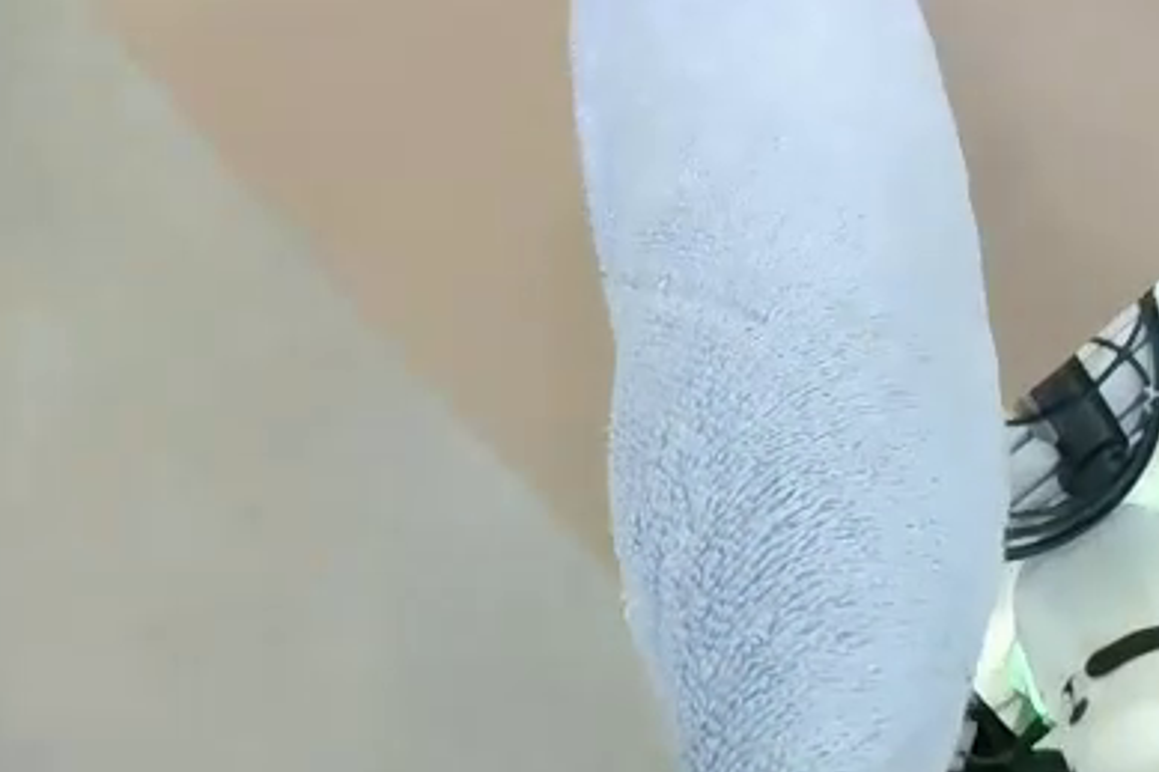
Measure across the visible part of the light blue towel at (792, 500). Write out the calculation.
Physical size ≈ 5.3 cm
Endpoints: (616, 516), (1004, 481)
Size in the image = sqrt((1004 - 616)^2 + (516 - 481)^2) = 390 px
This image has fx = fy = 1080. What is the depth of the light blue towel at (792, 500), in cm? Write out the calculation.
Depth = focal length * physical size / size in the image = 1080 * 5.3 / 390 = 14.7 cm
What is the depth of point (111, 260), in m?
1.549
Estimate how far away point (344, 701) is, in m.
1.748
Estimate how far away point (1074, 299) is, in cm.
52.8
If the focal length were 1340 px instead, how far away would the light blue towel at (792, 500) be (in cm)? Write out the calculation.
Depth = focal length * physical size / size in the image = 1340 * 5.3 / 390 = 18.2 cm
